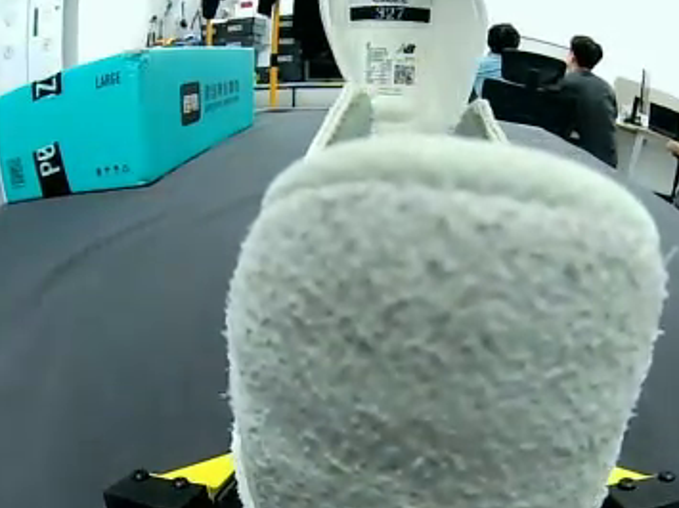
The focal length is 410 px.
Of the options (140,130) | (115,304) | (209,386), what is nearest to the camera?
(209,386)

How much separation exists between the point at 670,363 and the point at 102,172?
55.4 cm

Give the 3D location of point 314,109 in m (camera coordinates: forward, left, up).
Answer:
(0.945, 0.069, 0.352)

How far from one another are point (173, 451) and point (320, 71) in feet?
9.030

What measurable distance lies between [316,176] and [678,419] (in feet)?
0.632

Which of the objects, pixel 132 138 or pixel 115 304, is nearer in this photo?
pixel 115 304

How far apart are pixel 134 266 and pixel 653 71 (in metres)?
3.937

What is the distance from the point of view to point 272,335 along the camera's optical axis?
0.047 meters

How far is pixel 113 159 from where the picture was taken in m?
0.410

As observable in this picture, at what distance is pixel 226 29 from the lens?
2.488m

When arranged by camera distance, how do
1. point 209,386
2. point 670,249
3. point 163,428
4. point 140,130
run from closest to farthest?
point 163,428 → point 209,386 → point 670,249 → point 140,130

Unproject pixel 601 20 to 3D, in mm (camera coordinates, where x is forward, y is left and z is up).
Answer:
(2414, -2019, 2054)

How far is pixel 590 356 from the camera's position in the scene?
3.9cm

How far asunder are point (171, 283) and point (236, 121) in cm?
50.9

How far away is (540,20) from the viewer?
8.345ft

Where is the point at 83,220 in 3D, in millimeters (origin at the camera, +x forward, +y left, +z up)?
(343, 256, 41)

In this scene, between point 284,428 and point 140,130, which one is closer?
point 284,428

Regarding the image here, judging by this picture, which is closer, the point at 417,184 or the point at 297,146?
the point at 417,184

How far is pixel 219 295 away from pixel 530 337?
0.672 feet

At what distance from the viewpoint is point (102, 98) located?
0.376 metres

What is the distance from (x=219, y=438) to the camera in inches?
5.35

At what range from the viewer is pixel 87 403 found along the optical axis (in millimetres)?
147

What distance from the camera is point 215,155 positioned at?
53.0 centimetres
